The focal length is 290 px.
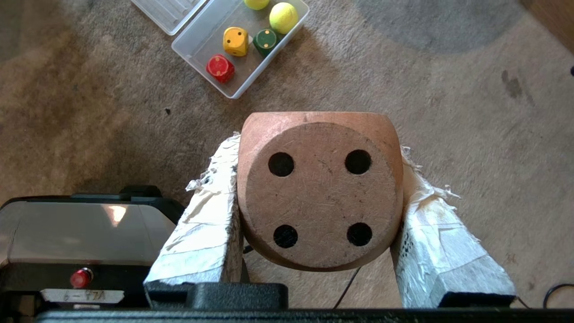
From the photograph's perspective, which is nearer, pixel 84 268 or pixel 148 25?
pixel 84 268

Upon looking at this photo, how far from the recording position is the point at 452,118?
2.293ft

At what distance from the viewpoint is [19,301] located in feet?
1.521

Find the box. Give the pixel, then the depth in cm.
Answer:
(197, 45), 67.9 cm

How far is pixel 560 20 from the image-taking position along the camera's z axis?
70.7 cm

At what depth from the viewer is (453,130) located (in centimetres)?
70.0

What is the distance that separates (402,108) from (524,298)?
1.863 feet

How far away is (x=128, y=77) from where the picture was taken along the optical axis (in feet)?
2.248

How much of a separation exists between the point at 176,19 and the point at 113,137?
1.051 ft

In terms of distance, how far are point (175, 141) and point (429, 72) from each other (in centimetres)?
63.7

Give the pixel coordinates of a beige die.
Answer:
(320, 192)

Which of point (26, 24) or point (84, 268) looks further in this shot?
point (26, 24)

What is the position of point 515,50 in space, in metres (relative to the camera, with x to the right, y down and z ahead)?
(0.561, -0.278, 0.703)

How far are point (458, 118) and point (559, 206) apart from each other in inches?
13.60

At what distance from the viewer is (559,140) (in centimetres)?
71.5

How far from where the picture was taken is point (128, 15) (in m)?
0.682

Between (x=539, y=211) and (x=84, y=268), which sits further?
(x=539, y=211)

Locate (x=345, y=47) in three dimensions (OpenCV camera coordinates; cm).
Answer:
(13.7, -27.9, 68.8)

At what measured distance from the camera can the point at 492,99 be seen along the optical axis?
0.704m
